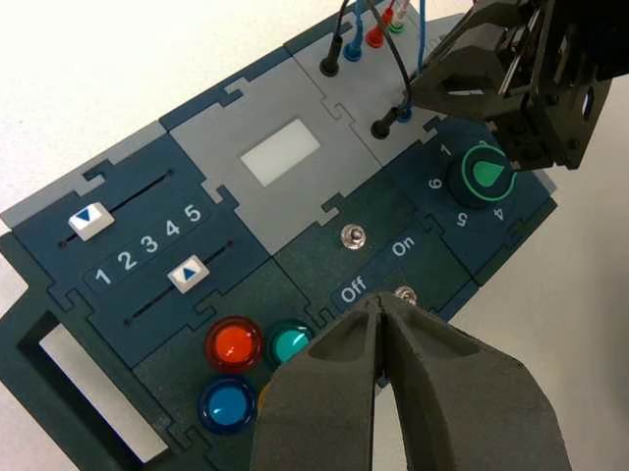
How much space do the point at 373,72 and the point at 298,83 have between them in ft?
0.189

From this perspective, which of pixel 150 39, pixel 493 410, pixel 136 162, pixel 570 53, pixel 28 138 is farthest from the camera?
pixel 150 39

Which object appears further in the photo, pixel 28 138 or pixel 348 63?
pixel 28 138

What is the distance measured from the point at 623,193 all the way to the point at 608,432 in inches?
9.91

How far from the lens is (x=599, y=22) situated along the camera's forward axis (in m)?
0.173

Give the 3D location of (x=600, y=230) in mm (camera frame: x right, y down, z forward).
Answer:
(304, -6, 426)

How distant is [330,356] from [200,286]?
179 millimetres

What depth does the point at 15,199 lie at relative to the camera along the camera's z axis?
32.4 centimetres

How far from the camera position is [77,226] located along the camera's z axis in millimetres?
235

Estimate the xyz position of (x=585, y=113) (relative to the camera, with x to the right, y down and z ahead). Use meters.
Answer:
(0.125, -0.057, 0.185)

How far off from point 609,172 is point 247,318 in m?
0.428

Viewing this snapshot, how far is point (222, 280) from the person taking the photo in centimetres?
25.9

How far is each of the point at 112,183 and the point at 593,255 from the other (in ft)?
1.446

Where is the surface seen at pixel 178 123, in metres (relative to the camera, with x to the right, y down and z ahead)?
(-0.084, -0.070, 0.272)

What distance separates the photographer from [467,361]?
0.278ft

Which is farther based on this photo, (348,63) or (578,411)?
(578,411)

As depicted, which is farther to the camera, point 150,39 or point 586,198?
point 586,198

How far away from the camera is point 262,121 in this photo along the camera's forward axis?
0.927 feet

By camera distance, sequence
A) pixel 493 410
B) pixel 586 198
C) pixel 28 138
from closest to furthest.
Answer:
pixel 493 410 < pixel 28 138 < pixel 586 198

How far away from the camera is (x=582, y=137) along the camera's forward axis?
0.583 feet

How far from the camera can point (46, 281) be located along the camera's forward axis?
24.1 centimetres

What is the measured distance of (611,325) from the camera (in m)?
0.408
